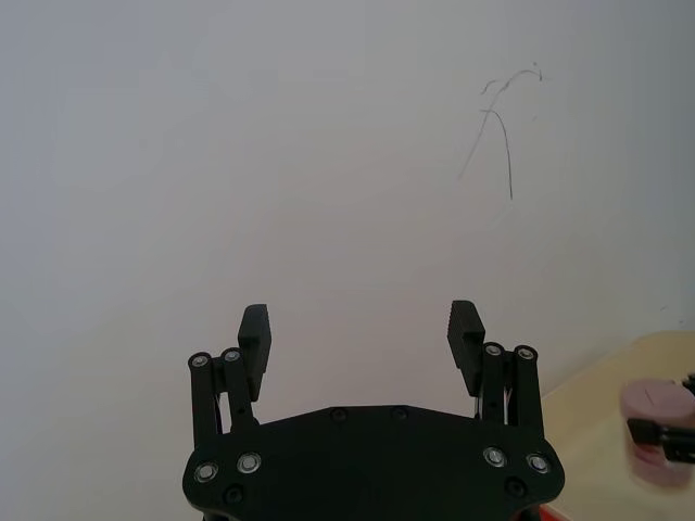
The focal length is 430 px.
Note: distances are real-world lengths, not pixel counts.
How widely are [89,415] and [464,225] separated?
38.6 centimetres

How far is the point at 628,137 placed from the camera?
0.57 meters

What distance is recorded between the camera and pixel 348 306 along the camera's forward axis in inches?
16.36

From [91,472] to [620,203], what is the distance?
66.4 cm

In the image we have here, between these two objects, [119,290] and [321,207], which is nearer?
[119,290]

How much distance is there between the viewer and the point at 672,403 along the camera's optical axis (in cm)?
30.7

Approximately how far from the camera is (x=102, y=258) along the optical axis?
31.3 cm

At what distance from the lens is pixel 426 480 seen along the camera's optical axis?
10.1 centimetres

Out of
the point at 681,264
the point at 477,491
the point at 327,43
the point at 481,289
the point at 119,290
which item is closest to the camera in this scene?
the point at 477,491

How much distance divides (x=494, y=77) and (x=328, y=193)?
0.23 metres

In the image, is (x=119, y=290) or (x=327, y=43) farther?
(x=327, y=43)

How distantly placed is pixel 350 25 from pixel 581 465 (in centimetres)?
52.9

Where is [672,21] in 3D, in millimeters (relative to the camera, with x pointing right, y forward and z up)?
(448, 583, 331)

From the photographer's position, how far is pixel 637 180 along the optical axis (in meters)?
0.59

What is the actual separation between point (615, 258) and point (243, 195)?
0.51m

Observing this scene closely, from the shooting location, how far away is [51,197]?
0.30 m

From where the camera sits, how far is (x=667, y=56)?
1.919 ft

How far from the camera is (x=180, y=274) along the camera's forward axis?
340 mm

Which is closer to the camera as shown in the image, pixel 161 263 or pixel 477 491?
pixel 477 491

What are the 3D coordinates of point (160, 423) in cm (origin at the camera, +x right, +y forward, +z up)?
(-14.7, 33.4, -12.7)

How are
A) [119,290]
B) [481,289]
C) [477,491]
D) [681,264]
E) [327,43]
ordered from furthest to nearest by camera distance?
1. [681,264]
2. [481,289]
3. [327,43]
4. [119,290]
5. [477,491]

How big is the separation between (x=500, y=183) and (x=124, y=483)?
1.501 ft

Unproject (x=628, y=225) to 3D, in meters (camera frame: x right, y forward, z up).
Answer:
(0.393, 0.590, 0.052)
